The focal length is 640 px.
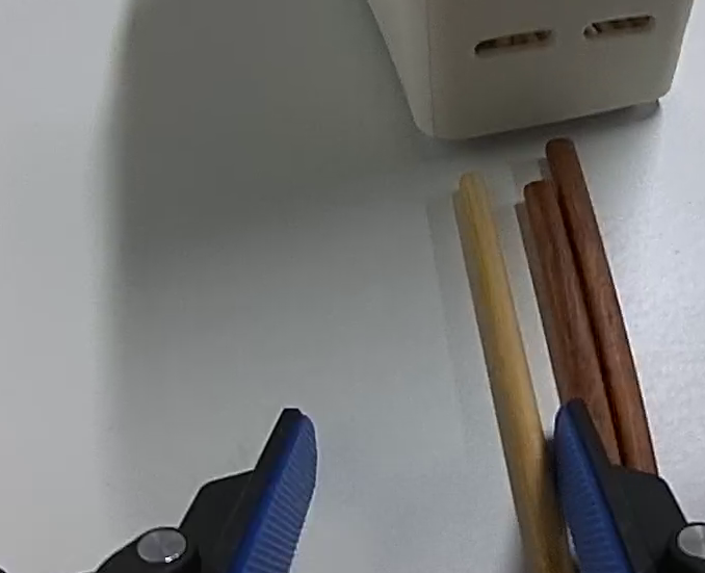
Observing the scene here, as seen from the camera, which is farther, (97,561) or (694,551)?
(97,561)

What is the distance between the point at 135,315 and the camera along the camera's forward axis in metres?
0.16

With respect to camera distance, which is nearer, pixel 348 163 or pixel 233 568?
pixel 233 568

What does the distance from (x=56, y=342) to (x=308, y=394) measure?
7.2 cm

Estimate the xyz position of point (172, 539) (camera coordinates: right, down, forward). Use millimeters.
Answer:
(-26, 34, 81)

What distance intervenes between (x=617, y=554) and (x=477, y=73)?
110mm

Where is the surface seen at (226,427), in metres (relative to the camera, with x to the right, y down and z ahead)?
(-0.028, 0.031, 0.137)

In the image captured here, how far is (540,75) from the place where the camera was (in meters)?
0.14

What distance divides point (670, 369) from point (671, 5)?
8.7cm

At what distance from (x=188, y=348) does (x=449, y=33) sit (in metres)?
0.09

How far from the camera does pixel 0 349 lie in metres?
0.16

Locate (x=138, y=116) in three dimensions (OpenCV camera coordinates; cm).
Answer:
(-7.0, -5.4, 19.4)

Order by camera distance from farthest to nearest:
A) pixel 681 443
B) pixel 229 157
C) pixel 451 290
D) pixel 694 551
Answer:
pixel 229 157
pixel 451 290
pixel 681 443
pixel 694 551

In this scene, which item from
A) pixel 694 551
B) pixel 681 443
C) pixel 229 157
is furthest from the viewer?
pixel 229 157

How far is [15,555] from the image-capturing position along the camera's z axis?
12.9cm

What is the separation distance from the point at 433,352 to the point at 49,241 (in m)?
0.12

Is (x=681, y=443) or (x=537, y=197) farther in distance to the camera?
(x=537, y=197)

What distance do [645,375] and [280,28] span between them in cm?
15.9

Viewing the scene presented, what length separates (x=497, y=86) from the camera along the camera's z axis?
0.15 meters

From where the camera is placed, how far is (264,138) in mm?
181

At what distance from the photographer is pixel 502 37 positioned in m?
0.14

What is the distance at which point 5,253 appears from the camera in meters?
0.17

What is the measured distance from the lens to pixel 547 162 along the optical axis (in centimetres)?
15.7
